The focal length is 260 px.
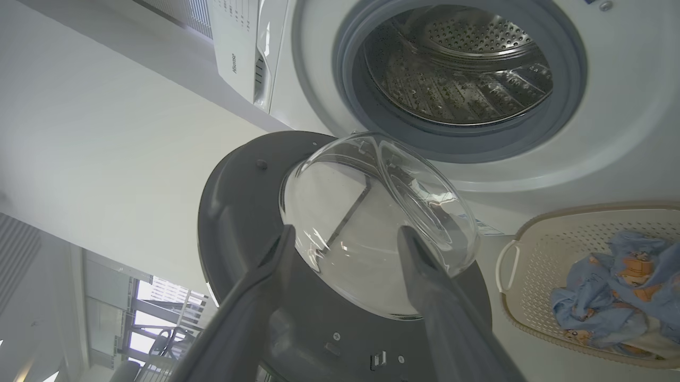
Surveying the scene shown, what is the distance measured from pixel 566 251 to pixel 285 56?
0.653 m

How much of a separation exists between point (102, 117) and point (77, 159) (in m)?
0.199

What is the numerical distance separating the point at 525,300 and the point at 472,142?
332mm

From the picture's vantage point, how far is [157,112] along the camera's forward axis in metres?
0.847

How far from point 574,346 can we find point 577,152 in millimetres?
285

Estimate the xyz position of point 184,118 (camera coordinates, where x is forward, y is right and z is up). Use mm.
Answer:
(868, -513, 309)

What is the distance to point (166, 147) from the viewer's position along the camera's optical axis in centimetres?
89.6

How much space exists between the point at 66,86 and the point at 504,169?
123.8 centimetres

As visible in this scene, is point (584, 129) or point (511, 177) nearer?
point (584, 129)

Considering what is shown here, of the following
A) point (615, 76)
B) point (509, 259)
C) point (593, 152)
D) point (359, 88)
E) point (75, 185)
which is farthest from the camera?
point (75, 185)

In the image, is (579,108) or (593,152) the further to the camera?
(593,152)

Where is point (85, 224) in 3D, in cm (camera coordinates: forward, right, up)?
(101.6, -100.3, -5.4)

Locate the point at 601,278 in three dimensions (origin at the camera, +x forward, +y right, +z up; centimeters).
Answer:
(40.1, 42.0, -10.8)

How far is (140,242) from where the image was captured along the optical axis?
1.073 meters

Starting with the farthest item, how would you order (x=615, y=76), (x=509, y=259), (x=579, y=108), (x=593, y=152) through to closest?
(x=509, y=259) > (x=593, y=152) > (x=579, y=108) > (x=615, y=76)

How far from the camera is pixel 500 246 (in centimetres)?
71.3

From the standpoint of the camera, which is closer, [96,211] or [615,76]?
[615,76]

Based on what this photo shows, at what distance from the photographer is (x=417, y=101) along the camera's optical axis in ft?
1.815

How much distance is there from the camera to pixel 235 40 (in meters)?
0.416

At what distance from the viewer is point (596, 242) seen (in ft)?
1.578

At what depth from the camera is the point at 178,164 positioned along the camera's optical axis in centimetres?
92.6

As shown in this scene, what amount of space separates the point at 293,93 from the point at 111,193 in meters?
0.910

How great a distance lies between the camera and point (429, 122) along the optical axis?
0.534m
